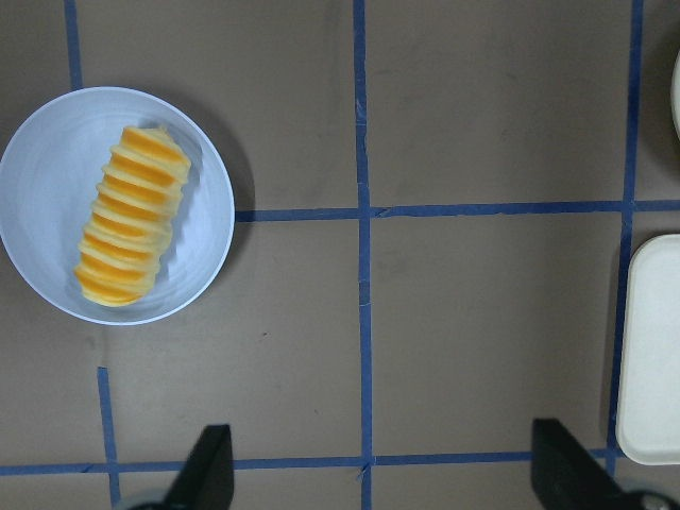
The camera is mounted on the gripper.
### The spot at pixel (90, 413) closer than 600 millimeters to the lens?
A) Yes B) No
A

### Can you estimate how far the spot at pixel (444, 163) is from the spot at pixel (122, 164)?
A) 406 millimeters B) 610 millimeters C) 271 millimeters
C

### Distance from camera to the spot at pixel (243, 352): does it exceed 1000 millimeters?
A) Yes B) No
B

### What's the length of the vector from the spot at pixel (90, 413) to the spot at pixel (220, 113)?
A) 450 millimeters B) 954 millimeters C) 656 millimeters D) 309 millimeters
D

